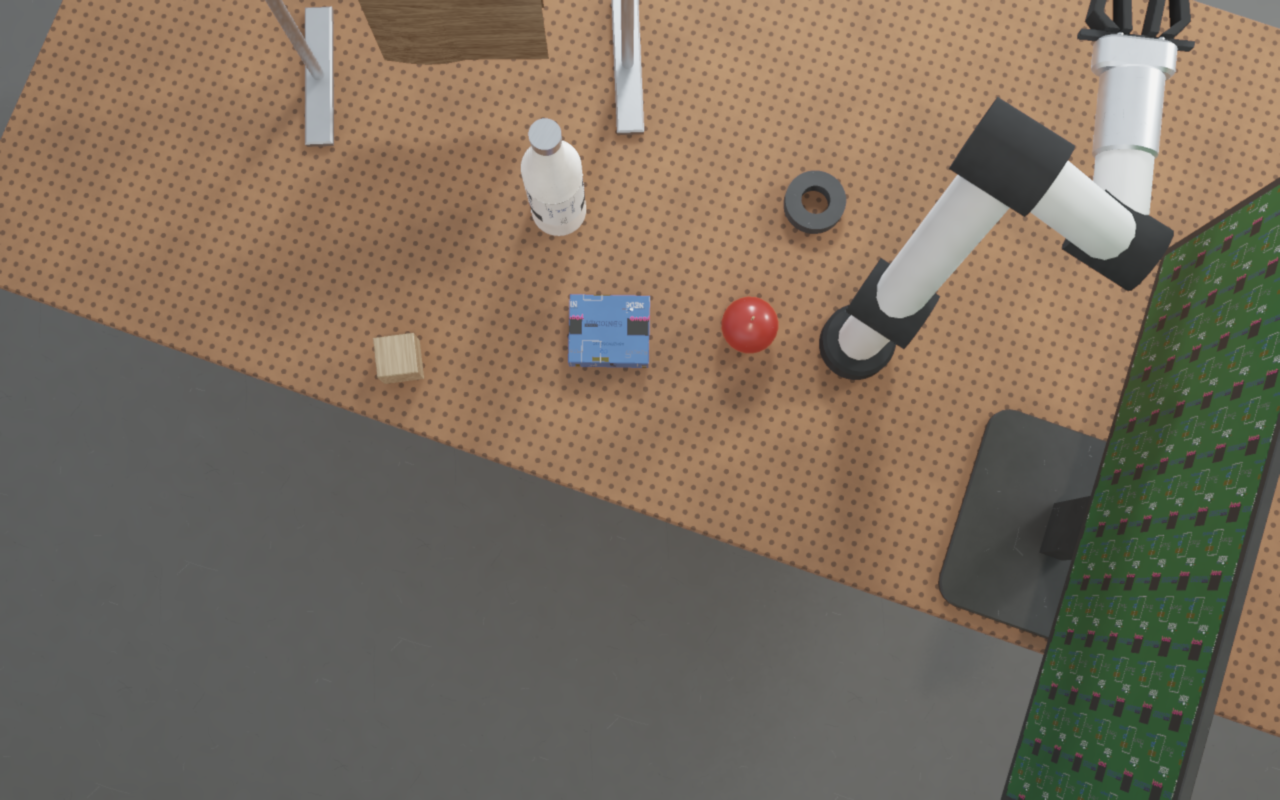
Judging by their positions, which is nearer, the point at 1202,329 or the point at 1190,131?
the point at 1202,329

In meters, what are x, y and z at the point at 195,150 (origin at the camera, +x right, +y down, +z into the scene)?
(-0.492, -0.276, 1.389)

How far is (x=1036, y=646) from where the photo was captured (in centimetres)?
131.5

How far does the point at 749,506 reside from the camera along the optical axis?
1335 millimetres

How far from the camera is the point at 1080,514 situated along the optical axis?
1.233 m

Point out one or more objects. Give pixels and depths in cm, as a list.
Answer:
- box [609, 331]: 133.4 cm
- monitor [1137, 527]: 104.9 cm

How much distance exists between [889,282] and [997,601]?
1.337ft

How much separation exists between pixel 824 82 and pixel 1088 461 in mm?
506

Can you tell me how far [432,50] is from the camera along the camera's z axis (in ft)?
4.279

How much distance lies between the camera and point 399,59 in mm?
1328

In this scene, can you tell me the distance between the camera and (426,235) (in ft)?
4.516

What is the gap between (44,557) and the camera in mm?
2072

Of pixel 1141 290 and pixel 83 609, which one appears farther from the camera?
pixel 83 609

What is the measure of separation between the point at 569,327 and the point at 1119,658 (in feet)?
2.082

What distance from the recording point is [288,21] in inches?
49.26

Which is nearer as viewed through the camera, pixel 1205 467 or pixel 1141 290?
pixel 1205 467

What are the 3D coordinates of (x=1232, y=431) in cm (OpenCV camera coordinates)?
(44.0, 2.3, 93.1)

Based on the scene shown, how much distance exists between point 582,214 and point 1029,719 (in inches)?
26.74
